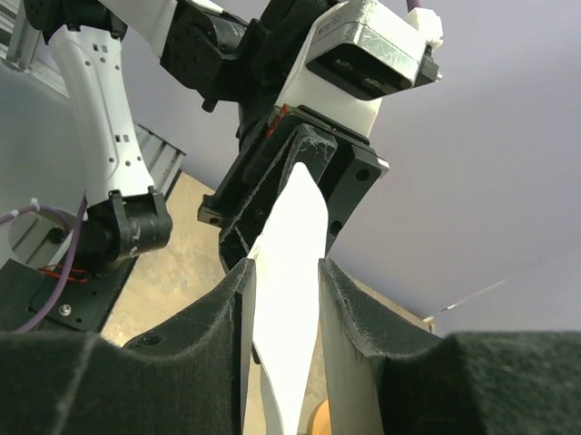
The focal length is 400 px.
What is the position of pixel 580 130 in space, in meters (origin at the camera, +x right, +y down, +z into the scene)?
(0.478, -0.144, 0.646)

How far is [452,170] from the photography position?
0.725 metres

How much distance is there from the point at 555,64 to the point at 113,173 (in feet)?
2.069

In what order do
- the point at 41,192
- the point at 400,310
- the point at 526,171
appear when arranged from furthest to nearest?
the point at 400,310
the point at 526,171
the point at 41,192

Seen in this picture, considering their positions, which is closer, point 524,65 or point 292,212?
point 292,212

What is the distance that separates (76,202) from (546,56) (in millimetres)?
713

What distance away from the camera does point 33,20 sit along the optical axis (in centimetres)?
43.5

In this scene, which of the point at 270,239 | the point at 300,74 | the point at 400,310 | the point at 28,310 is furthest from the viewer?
the point at 400,310

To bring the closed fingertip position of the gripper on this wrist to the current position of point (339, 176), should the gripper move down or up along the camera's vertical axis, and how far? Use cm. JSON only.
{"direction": "up", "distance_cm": 3.9}

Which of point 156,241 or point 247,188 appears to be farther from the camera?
point 156,241

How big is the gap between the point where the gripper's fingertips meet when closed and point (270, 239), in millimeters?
22

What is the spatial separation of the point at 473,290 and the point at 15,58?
3.342ft

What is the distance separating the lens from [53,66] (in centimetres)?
65.6

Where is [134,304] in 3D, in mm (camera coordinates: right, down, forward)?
(-213, 119, 537)

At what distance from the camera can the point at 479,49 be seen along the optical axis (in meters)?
0.581

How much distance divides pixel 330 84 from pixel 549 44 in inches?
21.13

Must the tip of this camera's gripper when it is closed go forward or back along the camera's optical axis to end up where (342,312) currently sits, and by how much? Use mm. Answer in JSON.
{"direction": "back", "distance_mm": 59}

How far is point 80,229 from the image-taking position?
453 mm

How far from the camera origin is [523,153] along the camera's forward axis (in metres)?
0.685

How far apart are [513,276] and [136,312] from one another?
31.52 inches

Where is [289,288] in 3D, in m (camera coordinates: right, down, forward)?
(-0.001, 0.030, 0.165)

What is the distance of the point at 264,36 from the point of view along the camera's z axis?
0.896 feet

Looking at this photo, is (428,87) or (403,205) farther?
(403,205)

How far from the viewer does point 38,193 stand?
528 millimetres

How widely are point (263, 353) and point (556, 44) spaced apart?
646 millimetres

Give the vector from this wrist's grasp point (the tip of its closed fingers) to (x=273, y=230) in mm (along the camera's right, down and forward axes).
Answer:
(-6, -12, 22)

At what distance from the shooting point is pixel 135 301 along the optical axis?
0.540 m
